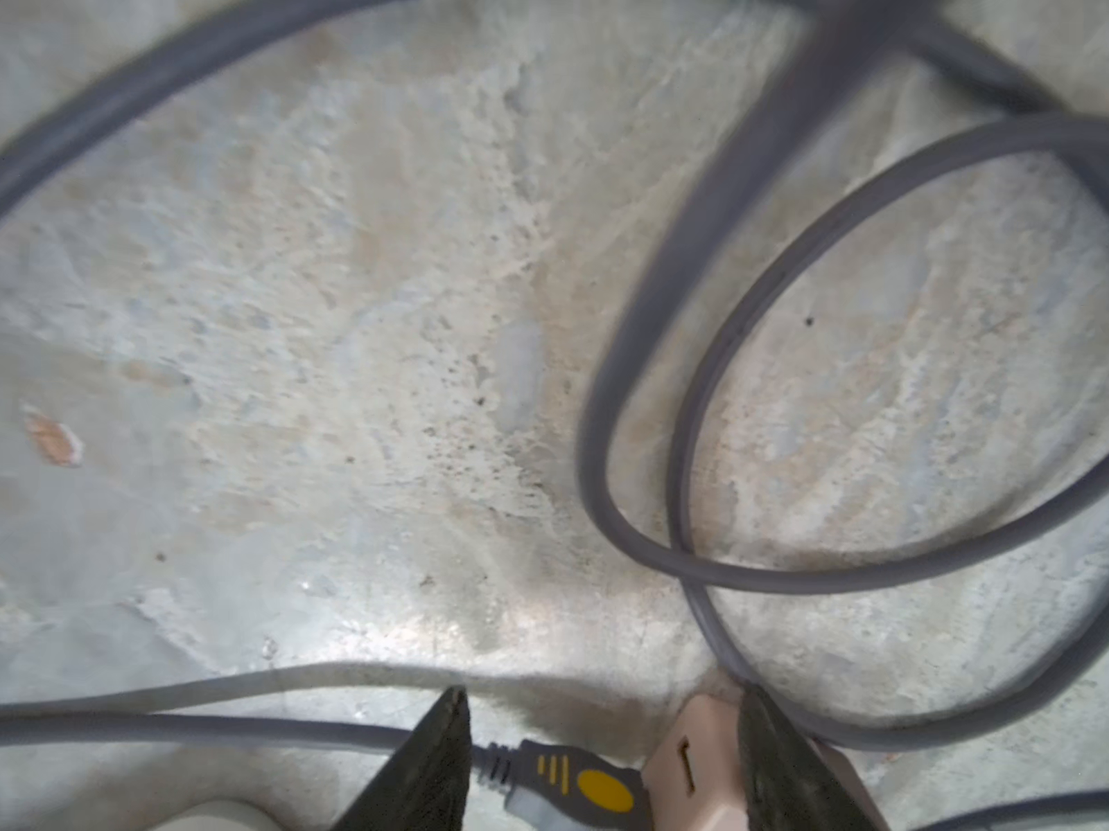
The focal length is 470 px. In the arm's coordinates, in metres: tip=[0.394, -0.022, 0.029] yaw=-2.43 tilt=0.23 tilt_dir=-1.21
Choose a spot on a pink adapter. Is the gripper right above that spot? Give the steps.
Pink adapter: at (702, 777)
Spot straight below the gripper: (594, 652)
Error right in the image ≈ 0.022 m
Error up in the image ≈ -0.013 m
Image right, in the arm's axes = (cos(yaw), sin(yaw)) = (cos(-2.43), sin(-2.43)) = (-0.757, -0.653)
Image up, in the arm's axes = (-sin(yaw), cos(yaw)) = (0.653, -0.757)
Move = error right × image right + error up × image up = 0.022 × (-0.757, -0.653) + (-0.013) × (0.653, -0.757) = (-0.025, -0.005) m
Goal = tip + move = (0.394, -0.022) + (-0.025, -0.005) = (0.369, -0.027) m
Distance to move = √((-0.025)² + (-0.005)²) = 0.025 m
Lined up (within 0.02 m)? 0.025 ≥ 0.02, so no
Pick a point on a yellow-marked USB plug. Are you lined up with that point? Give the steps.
Yellow-marked USB plug: at (584, 784)
Spot straight below the gripper: (594, 652)
Error right in the image ≈ -0.003 m
Error up in the image ≈ -0.020 m
Image right, in the arm's axes = (cos(yaw), sin(yaw)) = (cos(-2.43), sin(-2.43)) = (-0.757, -0.653)
Image up, in the arm's axes = (-sin(yaw), cos(yaw)) = (0.653, -0.757)
Move = error right × image right + error up × image up = -0.003 × (-0.757, -0.653) + (-0.020) × (0.653, -0.757) = (-0.011, 0.017) m
Goal = tip + move = (0.394, -0.022) + (-0.011, 0.017) = (0.383, -0.005) m
Distance to move = √((-0.011)² + 0.017²) = 0.02025 m
Lined up (within 0.02 m)? 0.02025 ≥ 0.02, so no
